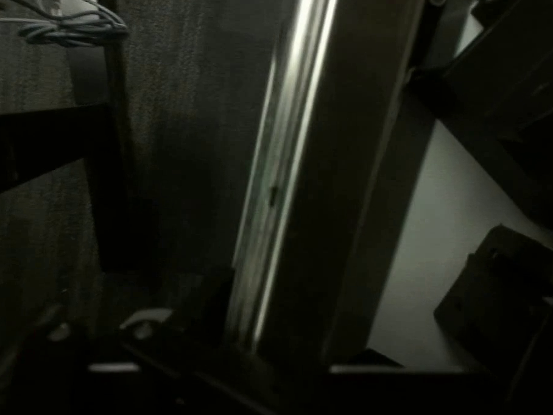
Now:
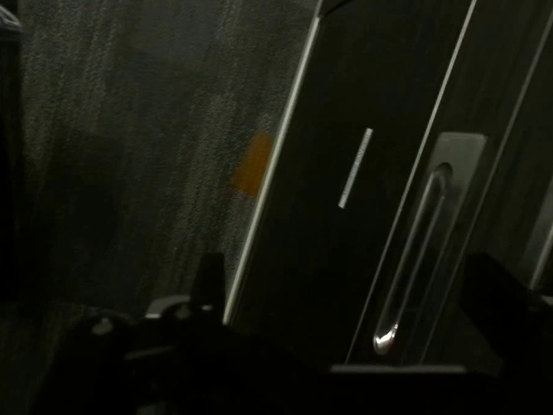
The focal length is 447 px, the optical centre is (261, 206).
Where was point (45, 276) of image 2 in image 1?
[157, 248]
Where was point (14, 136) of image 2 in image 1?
[122, 123]
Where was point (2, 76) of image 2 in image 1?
[109, 70]
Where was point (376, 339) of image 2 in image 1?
hidden
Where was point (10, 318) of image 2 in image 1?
[130, 286]
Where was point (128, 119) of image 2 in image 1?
[220, 99]
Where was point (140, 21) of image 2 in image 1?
[226, 1]
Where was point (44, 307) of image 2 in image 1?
[157, 276]
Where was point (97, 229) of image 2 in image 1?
[198, 204]
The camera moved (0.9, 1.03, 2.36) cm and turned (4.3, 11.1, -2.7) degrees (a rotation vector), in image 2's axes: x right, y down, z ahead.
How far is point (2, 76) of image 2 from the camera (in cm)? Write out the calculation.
Match in image 1: (109, 70)
Lens distortion: small
With the camera's turn undone = (109, 70) rotated by (-4.3, -11.1, 2.7) degrees = (15, 86)
Parallax in x = 15 − 2 = 13 px
Pixels from centre = 15 − 261 = -246 px
Depth = (focal length × move right − pixels from centre × move ahead) / parallax = (447 × 0.9 − (-246) × 2.36) / 13 = (402.3 − (-580.56)) / 13 = 982.86 / 13 = 75.6 cm
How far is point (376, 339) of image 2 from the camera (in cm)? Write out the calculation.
Match in image 1: hidden, so can't triangulate
Depth ≈ 37.4 cm
